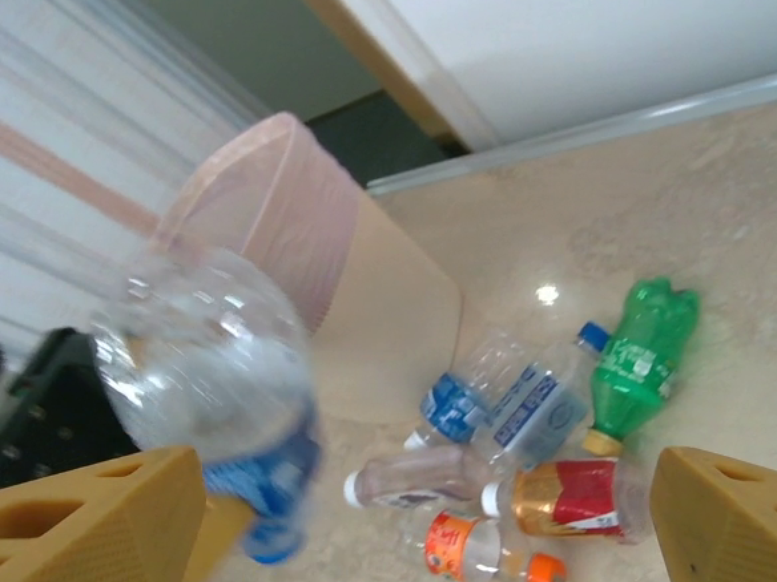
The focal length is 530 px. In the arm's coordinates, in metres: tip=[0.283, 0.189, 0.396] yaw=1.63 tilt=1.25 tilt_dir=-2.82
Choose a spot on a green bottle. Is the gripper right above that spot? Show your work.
Green bottle: pixel (641, 352)
Going straight down, the gripper lands: below the picture
Offset right in the picture ≈ -0.028 m
Offset up in the picture ≈ 0.193 m
Picture right, in the arm's axes = (cos(yaw), sin(yaw)) = (cos(1.63), sin(1.63)) = (-0.059, 0.998)
Picture up, in the arm's axes = (-sin(yaw), cos(yaw)) = (-0.998, -0.059)
Move = offset right × picture right + offset up × picture up = -0.028 × (-0.059, 0.998) + 0.193 × (-0.998, -0.059) = (-0.191, -0.039) m
Target = tip + move = (0.283, 0.189) + (-0.191, -0.039) = (0.092, 0.150) m
Length of the move = √((-0.191)² + (-0.039)²) = 0.195 m
Lined up (within 0.02 m)? 0.195 ≥ 0.02, so no
